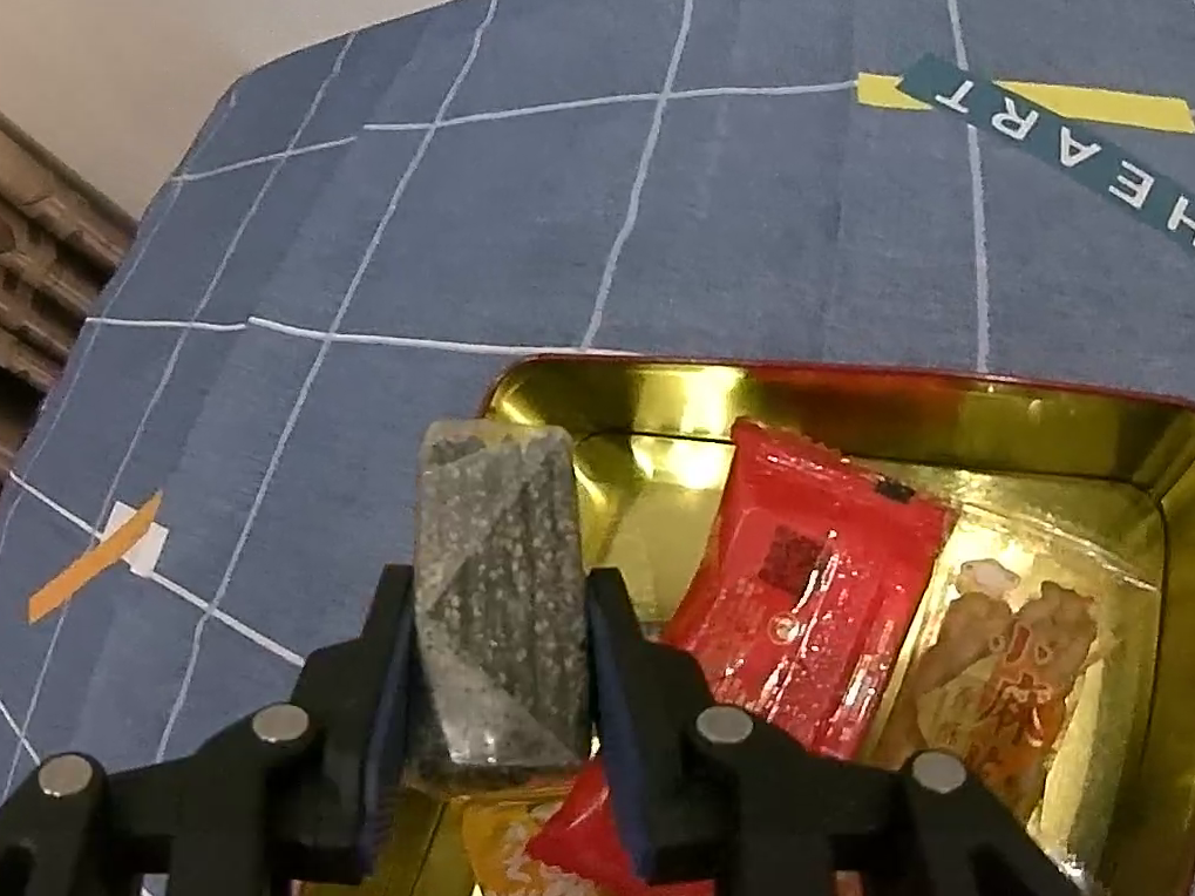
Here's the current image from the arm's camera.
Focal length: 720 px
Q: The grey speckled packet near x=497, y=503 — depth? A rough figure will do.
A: 117 mm
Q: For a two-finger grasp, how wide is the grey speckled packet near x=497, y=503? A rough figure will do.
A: 26 mm
